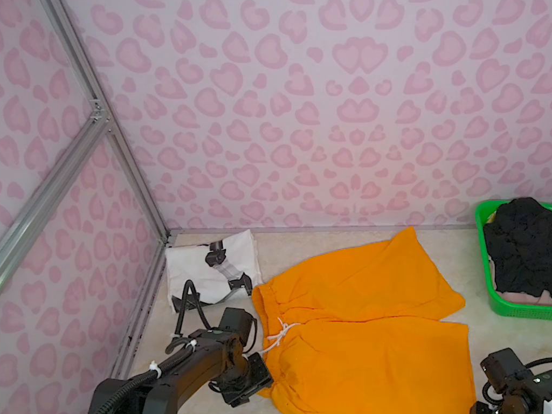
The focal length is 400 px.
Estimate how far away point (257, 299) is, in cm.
103.5
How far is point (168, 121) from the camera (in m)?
0.993
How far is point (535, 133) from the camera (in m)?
1.032
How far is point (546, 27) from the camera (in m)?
0.843
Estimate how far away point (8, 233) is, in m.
0.684
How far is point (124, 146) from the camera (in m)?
1.019
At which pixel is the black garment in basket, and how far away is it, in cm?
(530, 257), 102.0 cm
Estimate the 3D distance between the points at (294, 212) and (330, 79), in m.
0.417
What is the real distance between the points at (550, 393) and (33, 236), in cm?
88.5
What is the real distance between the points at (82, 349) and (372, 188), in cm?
82.8
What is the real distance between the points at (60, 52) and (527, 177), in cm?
116.3
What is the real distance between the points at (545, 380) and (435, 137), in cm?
65.8
